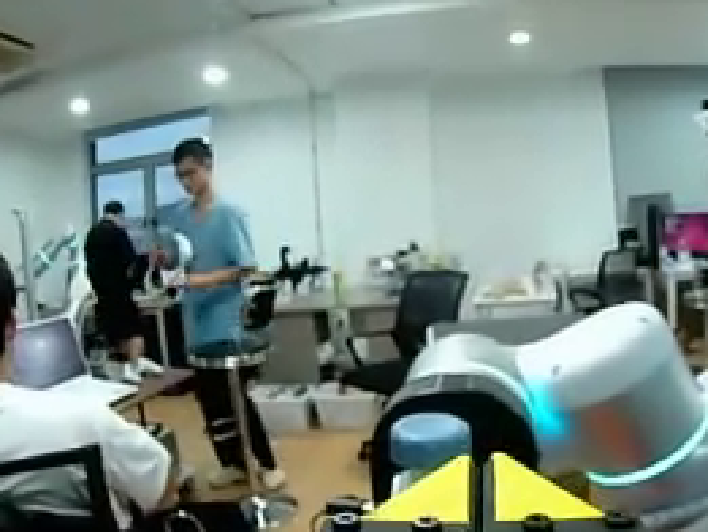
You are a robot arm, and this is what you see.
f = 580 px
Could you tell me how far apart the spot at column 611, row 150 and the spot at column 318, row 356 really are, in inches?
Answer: approx. 121.6 in
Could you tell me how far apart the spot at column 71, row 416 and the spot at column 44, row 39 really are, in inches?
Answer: approx. 130.0 in
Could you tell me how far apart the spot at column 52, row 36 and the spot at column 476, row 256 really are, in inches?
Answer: approx. 148.2 in
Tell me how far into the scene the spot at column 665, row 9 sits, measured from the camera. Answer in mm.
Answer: approx. 3127 mm
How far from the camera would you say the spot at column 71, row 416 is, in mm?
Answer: approx. 910 mm
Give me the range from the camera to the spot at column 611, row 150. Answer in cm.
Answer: approx. 460.8 cm
